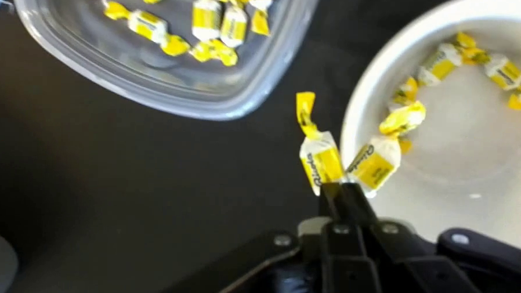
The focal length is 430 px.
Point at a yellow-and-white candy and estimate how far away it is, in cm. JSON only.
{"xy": [207, 7], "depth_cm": 27.9}
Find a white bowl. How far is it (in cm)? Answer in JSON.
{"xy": [518, 175], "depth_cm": 28.7}
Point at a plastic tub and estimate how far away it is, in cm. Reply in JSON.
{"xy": [196, 90], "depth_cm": 27.6}
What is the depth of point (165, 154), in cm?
34.6
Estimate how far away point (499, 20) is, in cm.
25.1
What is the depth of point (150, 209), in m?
0.37
